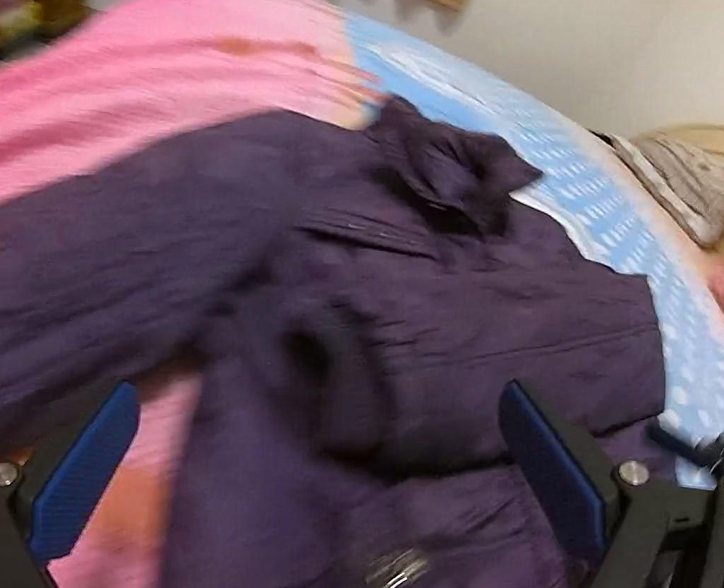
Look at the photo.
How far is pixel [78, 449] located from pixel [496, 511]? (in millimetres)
approximately 196mm

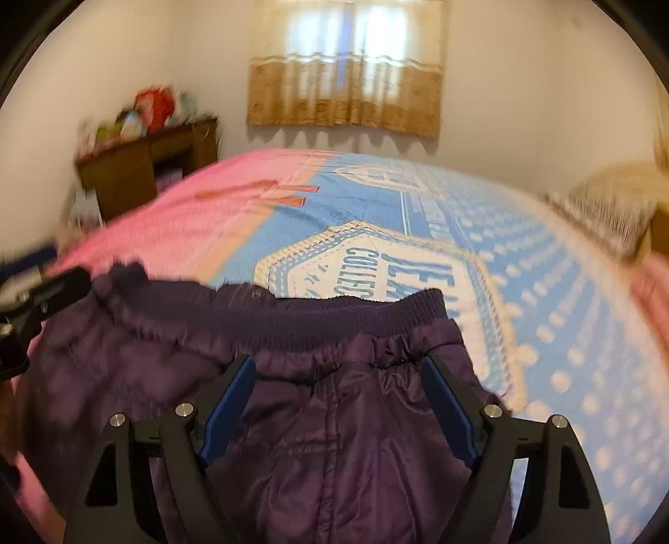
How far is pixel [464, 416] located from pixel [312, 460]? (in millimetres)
approximately 104mm

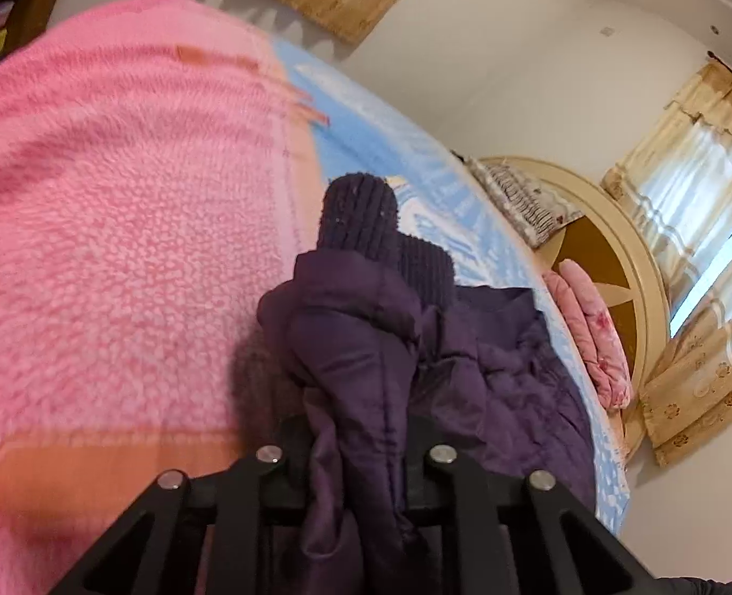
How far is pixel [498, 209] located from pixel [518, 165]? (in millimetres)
approximately 614mm

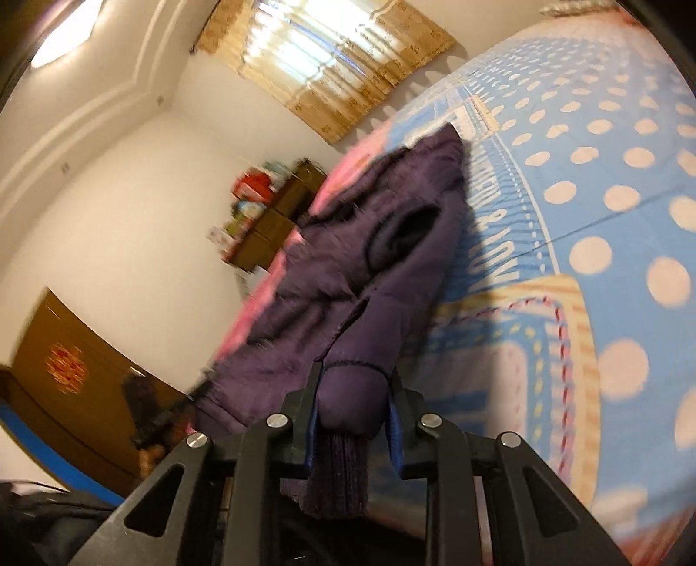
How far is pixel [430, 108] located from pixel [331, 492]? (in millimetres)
approximately 884mm

